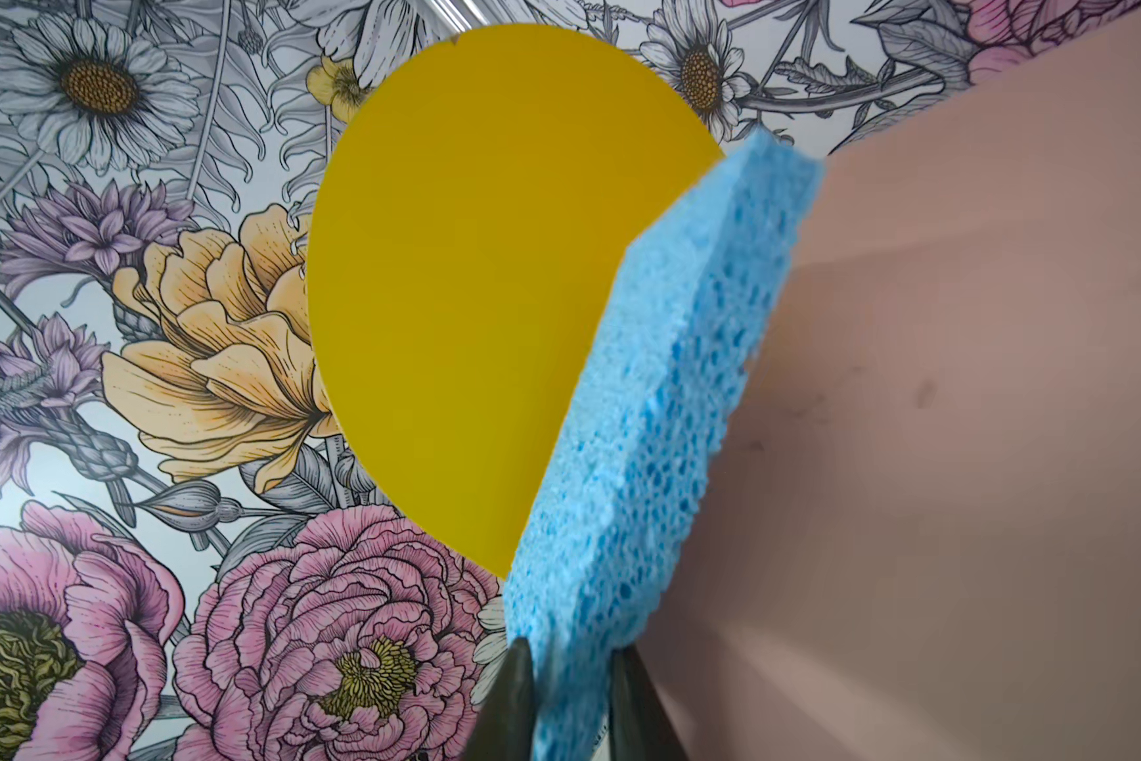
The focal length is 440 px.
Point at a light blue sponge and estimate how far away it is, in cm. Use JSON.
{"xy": [701, 274], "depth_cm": 7.9}
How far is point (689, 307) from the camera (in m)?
0.079
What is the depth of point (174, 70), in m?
0.384
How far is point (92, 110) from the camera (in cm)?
36.6
